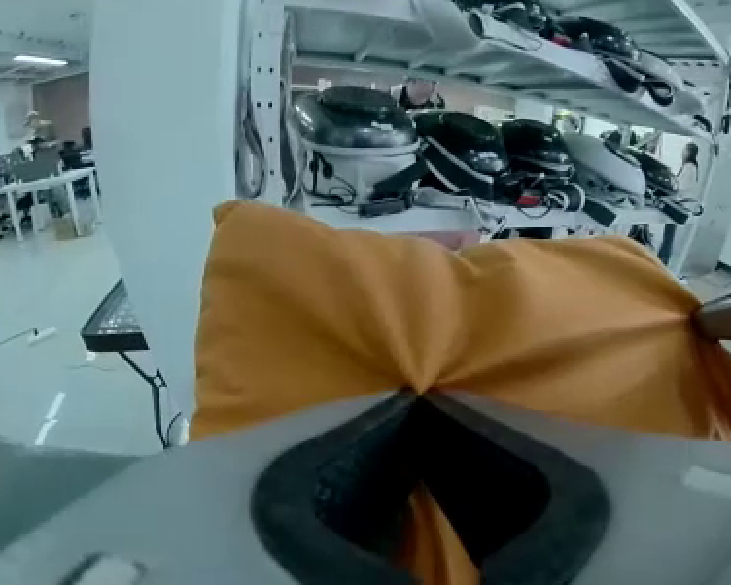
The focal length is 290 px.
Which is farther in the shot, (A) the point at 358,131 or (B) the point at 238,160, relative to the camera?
(A) the point at 358,131

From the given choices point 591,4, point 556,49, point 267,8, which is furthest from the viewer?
point 591,4

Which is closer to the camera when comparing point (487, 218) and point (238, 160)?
point (238, 160)

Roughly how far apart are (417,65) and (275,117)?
0.720 metres

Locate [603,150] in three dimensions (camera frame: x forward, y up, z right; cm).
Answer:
(75.2, 48.7, 83.4)

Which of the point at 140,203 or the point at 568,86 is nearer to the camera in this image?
the point at 140,203

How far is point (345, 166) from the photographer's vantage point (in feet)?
1.862

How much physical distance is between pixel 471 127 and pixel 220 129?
24.33 inches

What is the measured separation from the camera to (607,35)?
0.491 meters

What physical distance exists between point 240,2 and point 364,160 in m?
0.362

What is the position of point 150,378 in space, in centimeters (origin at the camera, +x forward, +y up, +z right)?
(101.4, -33.7, -81.1)

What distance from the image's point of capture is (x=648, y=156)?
83.0 centimetres

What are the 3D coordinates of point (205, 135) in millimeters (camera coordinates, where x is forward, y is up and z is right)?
(368, 216, -238)

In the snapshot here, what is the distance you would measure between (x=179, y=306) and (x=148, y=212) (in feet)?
0.557

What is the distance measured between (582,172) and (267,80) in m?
1.034

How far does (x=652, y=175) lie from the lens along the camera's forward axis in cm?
82.3

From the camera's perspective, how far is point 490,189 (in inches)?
25.07

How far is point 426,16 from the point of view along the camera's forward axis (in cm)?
36.7

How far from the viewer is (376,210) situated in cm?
55.2

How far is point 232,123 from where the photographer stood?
42.0 cm

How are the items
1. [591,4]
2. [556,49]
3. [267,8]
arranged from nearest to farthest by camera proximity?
[267,8], [556,49], [591,4]

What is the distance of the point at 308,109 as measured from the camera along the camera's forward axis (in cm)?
59.5

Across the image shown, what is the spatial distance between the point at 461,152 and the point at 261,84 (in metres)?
0.486
